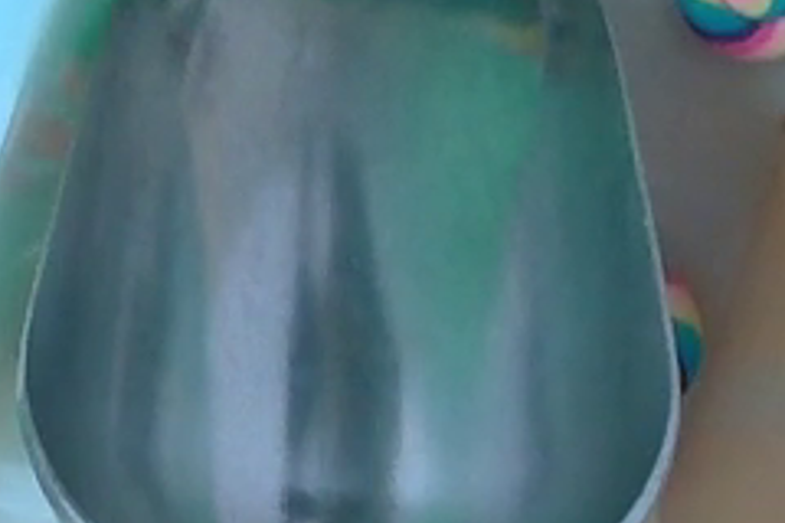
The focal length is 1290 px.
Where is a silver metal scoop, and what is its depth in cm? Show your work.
Location: (354, 364)
Opposite edges: (24, 364), (672, 364)
Size in the image = 672 - 24 = 648 px
Real size: about 5.6 cm
Distance = focal length * real size / size in the image = 1290 * 5.6 / 648 = 11.1 cm
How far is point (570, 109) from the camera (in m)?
0.132
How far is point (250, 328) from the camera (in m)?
0.113
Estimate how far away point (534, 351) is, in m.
0.115
